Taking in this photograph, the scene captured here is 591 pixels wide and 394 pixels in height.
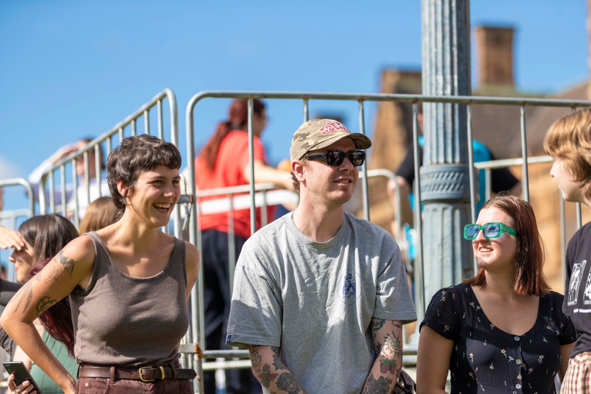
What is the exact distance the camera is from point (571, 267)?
3145mm

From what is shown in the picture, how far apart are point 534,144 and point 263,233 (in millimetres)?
26517

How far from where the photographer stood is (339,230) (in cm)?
364

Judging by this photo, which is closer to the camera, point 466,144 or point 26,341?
point 26,341

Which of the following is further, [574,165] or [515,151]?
[515,151]

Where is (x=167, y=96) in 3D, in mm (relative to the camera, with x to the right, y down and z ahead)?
(-707, -557, 4449)

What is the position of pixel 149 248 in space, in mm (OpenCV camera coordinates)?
(-630, 223, 3467)

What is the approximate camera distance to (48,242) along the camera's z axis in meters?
4.20

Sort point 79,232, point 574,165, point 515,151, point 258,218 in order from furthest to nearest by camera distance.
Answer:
point 515,151 > point 258,218 > point 79,232 > point 574,165

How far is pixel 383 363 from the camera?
11.3 feet

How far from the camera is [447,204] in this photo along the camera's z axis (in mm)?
4676

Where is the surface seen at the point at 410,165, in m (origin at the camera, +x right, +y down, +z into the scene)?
(0.91, -0.25, 6.36)

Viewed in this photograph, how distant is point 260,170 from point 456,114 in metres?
1.39

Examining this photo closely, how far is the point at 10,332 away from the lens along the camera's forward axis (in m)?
3.27

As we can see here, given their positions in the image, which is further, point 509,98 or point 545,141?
point 509,98

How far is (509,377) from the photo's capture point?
11.4 ft

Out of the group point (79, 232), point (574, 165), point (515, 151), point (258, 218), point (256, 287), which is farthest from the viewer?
point (515, 151)

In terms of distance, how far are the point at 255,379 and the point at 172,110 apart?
91.3 inches

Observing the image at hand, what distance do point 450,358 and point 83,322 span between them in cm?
163

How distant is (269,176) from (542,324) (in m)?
2.19

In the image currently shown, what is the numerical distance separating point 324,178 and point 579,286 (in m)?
1.15

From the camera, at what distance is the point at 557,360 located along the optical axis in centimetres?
358

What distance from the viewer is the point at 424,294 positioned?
457 cm
